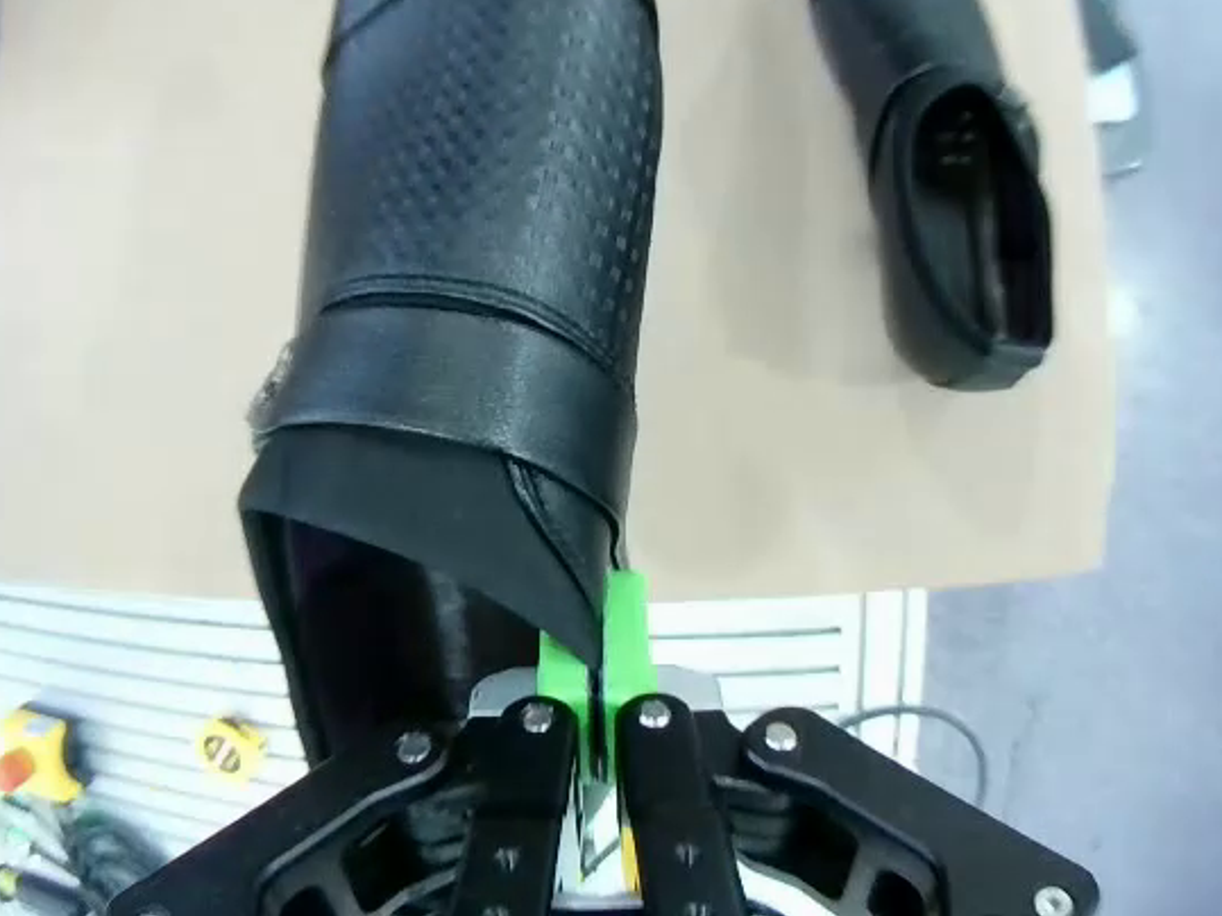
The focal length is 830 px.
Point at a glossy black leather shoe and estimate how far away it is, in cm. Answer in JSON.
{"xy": [436, 488], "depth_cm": 11.5}
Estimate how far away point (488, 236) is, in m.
0.126
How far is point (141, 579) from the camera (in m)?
0.465
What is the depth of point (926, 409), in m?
0.390
